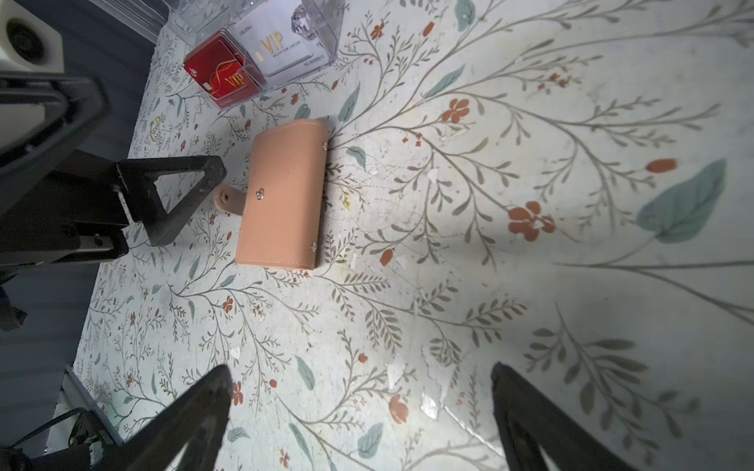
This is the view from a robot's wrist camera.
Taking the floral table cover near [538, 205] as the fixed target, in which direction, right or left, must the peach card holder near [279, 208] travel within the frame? right
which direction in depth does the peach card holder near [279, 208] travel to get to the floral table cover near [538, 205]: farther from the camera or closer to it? closer
